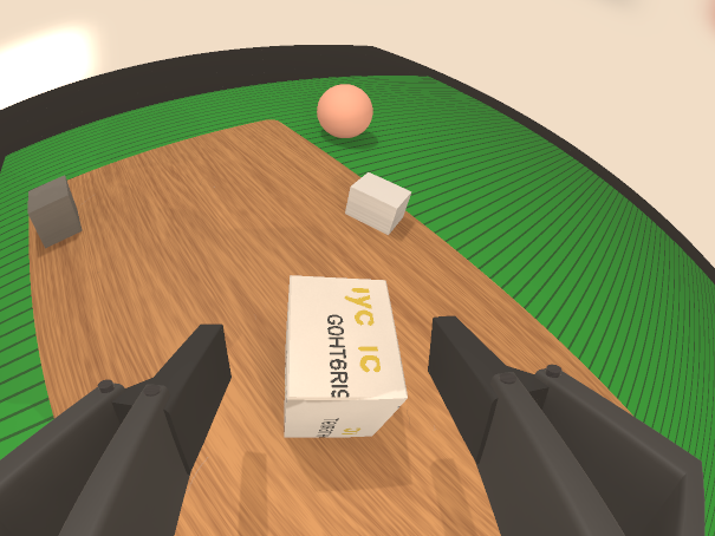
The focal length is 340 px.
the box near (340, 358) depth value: 13.0 centimetres.
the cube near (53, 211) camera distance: 18.6 centimetres.
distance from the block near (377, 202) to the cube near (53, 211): 26.3 centimetres.
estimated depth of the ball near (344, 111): 34.7 centimetres.
